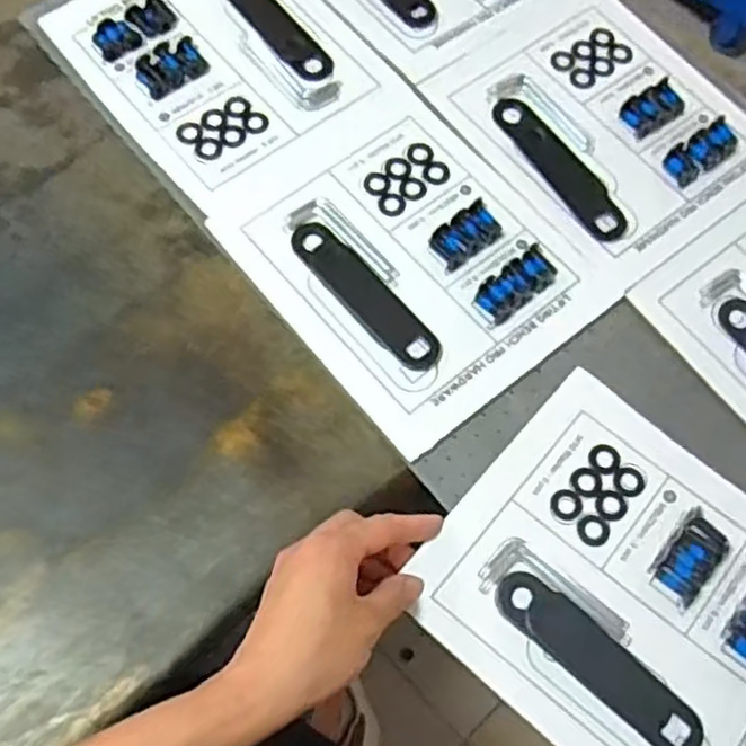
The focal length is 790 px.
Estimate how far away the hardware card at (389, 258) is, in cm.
54.1
